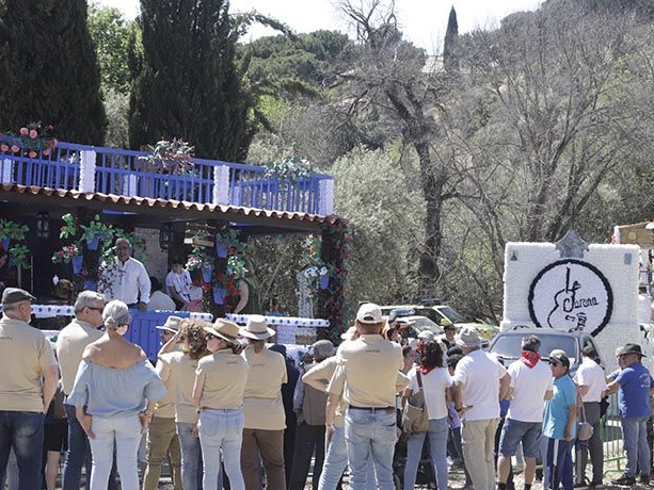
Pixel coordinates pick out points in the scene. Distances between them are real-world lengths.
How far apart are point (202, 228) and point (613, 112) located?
19.8 meters

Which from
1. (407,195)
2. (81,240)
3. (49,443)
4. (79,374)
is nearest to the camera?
(79,374)

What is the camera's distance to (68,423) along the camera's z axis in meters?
10.7

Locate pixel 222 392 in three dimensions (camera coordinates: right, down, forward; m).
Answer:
(-0.83, 1.17, 10.46)

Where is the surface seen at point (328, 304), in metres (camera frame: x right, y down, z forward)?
(0.02, 1.10, 24.52)

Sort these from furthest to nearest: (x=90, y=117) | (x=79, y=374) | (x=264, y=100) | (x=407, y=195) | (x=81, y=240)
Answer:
(x=264, y=100)
(x=407, y=195)
(x=90, y=117)
(x=81, y=240)
(x=79, y=374)

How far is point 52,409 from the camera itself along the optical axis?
11.4 metres

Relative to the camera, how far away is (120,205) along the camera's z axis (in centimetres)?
2220

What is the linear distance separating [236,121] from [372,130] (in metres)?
13.0

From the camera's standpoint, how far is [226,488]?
45.5 feet

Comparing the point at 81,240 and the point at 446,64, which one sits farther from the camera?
the point at 446,64

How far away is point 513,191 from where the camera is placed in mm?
40435

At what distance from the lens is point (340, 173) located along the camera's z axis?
3886 centimetres

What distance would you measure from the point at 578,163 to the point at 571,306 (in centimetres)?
1798

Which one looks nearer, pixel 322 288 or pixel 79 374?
pixel 79 374

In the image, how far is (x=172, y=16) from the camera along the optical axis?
34.5 meters

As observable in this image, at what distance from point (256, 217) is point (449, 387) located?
35.6 feet

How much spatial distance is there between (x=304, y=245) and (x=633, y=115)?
438 inches

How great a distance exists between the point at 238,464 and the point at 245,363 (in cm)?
82

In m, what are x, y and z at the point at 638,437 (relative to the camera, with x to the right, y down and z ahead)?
(3.69, 2.28, 15.73)

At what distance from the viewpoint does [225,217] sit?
23.6 m

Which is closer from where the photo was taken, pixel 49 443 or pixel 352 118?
pixel 49 443

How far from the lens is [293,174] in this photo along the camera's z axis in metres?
24.3
